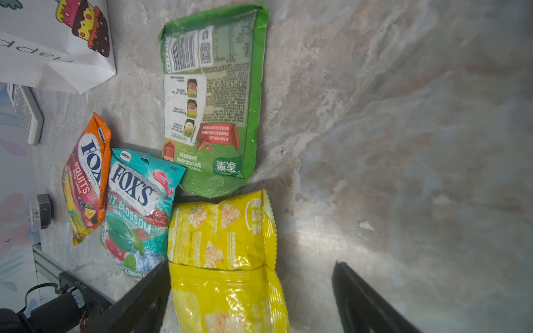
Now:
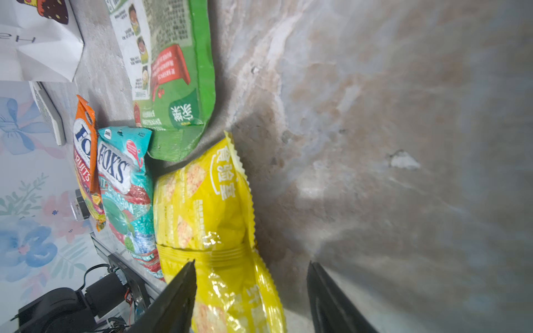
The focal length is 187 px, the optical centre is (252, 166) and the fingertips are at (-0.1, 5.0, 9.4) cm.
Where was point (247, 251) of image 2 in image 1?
[265, 272]
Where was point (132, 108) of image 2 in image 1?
[160, 141]
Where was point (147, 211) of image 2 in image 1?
[163, 232]
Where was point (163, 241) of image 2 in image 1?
[184, 261]
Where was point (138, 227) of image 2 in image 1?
[150, 246]
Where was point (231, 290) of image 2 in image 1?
[252, 301]
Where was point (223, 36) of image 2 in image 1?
[264, 124]
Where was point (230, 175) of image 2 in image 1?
[259, 217]
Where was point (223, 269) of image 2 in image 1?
[247, 285]
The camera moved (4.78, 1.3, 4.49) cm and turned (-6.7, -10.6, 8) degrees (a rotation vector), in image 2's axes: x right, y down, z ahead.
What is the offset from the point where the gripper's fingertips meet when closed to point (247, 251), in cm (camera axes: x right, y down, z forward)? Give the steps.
Match in image 1: (265, 272)
Lens distortion: small
With the camera's turn undone = (265, 272) rotated by (6.7, 10.6, -8) degrees = (312, 243)
Parallax in x = 312 - 247 = 65 px
Pixels from centre = 312 - 252 = 60 px
Depth = (focal length * move right - pixels from centre * move ahead) / parallax = (187 * 4.78 - 60 * 4.49) / 65 = (893.86 - 269.4) / 65 = 624.46 / 65 = 9.6 cm
Right of the camera ~ -0.2 cm
Down from the camera ~ 4.1 cm
Offset = (right, down, depth) - fingertips = (-0.2, 4.1, 9.6) - (-0.1, 5.0, 9.4) = (-0.1, -0.9, 0.2) cm
Between the fingers? maybe
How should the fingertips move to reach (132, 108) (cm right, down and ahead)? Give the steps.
Match in image 1: (160, 141)
Lens distortion: small
With the camera's turn undone = (160, 141) rotated by (6.7, 10.6, -8) degrees = (195, 131)
Parallax in x = 195 - 132 = 63 px
Pixels from centre = 195 - 252 = -57 px
Depth = (focal length * move right - pixels from centre * move ahead) / parallax = (187 * 4.78 - (-57) * 4.49) / 63 = (893.86 - (-255.93)) / 63 = 1149.79 / 63 = 18.3 cm
Right of the camera ~ -11.8 cm
Down from the camera ~ -5.3 cm
Offset = (right, down, depth) - fingertips = (-11.8, -5.3, 18.3) - (-0.1, 5.0, 9.4) = (-11.7, -10.3, 8.9) cm
Between the fingers? no
